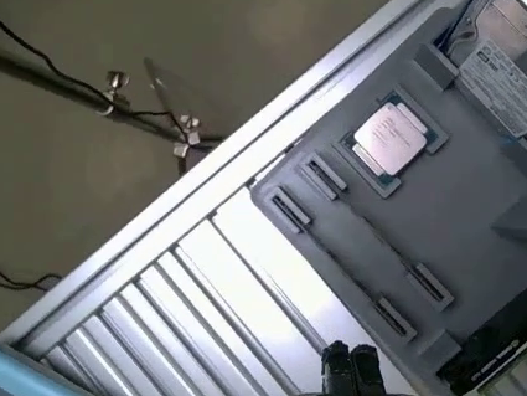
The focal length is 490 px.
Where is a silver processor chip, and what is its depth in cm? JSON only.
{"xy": [392, 138], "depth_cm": 34.8}
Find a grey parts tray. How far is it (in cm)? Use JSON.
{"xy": [473, 209], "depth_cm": 35.8}
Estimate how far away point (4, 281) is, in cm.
124.2
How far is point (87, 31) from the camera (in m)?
1.223
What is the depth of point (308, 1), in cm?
118.6
